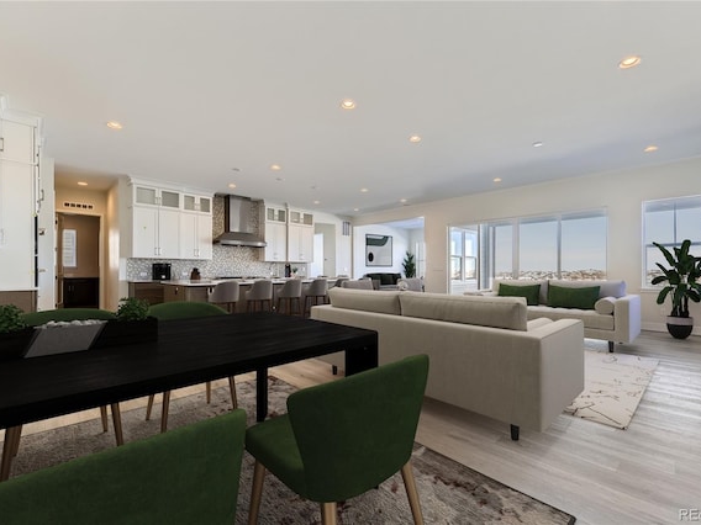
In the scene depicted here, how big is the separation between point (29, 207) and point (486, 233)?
24.6 feet

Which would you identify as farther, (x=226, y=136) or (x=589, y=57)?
(x=226, y=136)

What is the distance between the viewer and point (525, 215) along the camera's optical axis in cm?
656

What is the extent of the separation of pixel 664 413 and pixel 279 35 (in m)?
3.77

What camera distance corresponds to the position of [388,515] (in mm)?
1405

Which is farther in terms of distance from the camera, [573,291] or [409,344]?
[573,291]

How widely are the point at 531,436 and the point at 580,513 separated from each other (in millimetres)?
642

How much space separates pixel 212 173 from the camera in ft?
19.3

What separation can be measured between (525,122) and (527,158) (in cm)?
138

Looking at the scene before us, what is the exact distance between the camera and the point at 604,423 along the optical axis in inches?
84.6

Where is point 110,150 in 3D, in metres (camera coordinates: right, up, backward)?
(-3.32, 1.55, -4.81)

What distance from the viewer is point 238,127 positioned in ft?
12.7

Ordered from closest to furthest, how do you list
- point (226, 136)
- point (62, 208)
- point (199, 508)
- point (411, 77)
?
point (199, 508) < point (411, 77) < point (226, 136) < point (62, 208)

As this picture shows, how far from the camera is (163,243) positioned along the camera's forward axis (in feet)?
21.6

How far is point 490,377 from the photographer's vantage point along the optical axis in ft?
6.73

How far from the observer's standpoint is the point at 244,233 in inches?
310

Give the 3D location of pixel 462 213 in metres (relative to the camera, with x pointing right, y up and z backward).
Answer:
(2.58, 1.12, -7.59)

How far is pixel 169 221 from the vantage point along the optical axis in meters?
6.70

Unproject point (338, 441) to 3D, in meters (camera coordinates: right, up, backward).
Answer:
(-0.03, -0.48, -0.90)

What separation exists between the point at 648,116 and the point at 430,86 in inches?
97.9

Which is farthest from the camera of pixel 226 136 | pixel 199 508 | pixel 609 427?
pixel 226 136

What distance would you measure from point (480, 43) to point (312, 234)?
724 centimetres

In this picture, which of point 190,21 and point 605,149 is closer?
point 190,21
